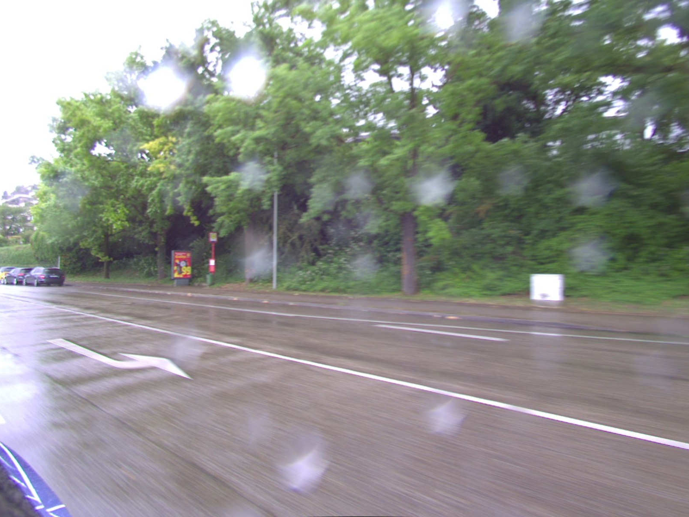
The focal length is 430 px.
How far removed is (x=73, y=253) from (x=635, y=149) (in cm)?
4524

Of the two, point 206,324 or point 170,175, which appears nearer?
point 206,324

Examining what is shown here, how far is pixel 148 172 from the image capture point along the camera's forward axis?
2584cm

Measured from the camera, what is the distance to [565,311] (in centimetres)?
1248

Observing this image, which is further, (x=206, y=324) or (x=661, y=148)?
(x=661, y=148)

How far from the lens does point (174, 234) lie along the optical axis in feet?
112

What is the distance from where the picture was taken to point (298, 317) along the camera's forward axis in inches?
457

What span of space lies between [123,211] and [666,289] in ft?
89.6

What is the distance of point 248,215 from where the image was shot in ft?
80.4

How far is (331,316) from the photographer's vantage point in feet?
39.1

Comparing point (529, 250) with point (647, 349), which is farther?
point (529, 250)

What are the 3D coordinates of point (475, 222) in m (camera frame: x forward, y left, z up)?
(19.03, -5.89, 1.54)

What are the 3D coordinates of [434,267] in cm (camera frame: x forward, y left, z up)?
(1928, -409, -41)

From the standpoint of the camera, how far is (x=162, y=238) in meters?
32.2

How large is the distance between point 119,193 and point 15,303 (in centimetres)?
1201

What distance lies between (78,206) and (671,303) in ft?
91.3

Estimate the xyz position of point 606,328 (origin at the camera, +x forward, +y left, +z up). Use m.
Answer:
(10.01, -6.25, -1.61)

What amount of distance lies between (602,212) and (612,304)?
3.76m

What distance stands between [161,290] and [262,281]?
21.7 ft

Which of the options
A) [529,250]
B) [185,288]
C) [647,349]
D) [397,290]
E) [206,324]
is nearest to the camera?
[206,324]

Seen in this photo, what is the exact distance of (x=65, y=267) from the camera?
42.2 m

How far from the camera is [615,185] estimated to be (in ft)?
50.2

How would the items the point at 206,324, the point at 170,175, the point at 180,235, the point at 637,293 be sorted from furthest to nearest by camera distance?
the point at 180,235
the point at 170,175
the point at 637,293
the point at 206,324
